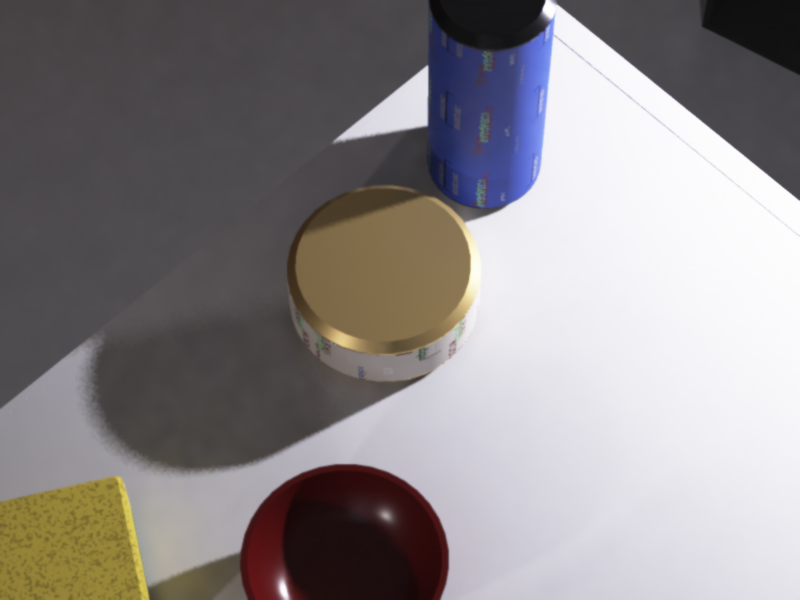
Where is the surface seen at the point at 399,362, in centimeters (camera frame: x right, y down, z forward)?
(0.0, 2.7, 95.3)

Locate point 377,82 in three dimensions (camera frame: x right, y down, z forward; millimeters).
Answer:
(-28, -271, 2749)

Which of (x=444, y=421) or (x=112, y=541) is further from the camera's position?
(x=444, y=421)

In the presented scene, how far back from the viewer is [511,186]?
3.277ft

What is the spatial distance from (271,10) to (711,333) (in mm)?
1882

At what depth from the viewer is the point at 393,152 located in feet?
3.38

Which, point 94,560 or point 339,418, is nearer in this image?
point 94,560

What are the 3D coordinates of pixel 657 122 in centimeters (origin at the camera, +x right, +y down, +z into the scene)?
(12.1, -8.4, 103.8)

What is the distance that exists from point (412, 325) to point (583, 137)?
0.483ft

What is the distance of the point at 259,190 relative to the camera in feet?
8.77

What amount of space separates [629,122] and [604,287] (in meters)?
0.09

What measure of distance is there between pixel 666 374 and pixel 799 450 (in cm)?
6.7

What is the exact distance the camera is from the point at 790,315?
3.243ft

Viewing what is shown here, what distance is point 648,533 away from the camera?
938mm

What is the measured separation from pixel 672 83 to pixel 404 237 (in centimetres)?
182.5

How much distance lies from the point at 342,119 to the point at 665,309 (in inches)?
69.20

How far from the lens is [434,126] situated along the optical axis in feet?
3.21

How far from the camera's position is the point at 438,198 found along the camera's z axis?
101.9 cm

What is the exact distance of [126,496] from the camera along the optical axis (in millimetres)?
913

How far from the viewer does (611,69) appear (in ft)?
3.45
